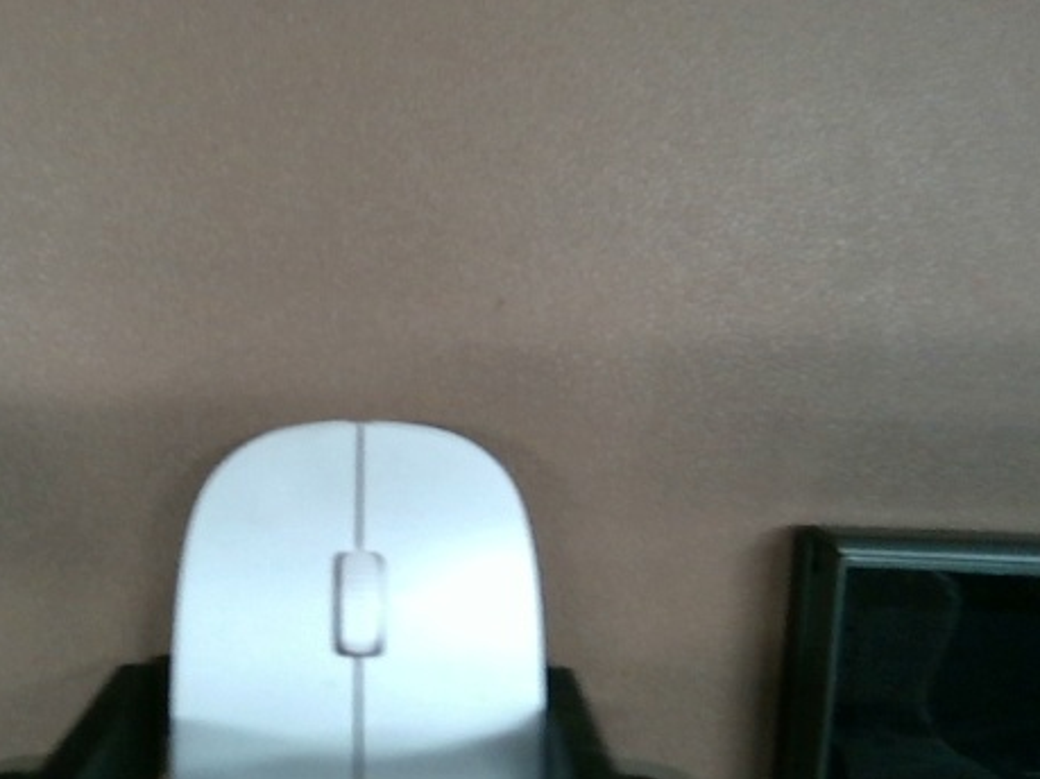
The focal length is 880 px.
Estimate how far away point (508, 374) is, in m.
0.15
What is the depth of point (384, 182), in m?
0.15
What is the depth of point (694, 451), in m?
0.15
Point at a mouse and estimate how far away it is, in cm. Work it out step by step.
Position in the image: (359, 689)
Endpoints: (173, 679), (544, 679)
Size in pixels = 544 − 173 = 371 px
True size ≈ 5.3 cm
Distance from the camera = focal length × true size / size in pixels = 880 × 5.3 / 371 = 12.6 cm
